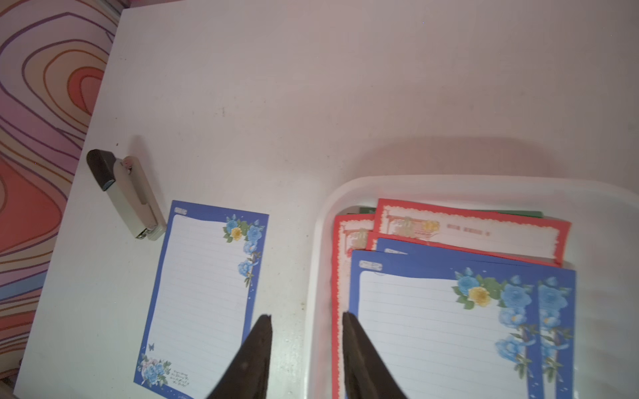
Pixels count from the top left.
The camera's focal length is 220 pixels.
How far must the end effector move forward until its tips are level with the box at column 320, row 241 in inches?
5.3 inches
The box at column 320, row 241, relative to the gripper: left side or right side?
Right
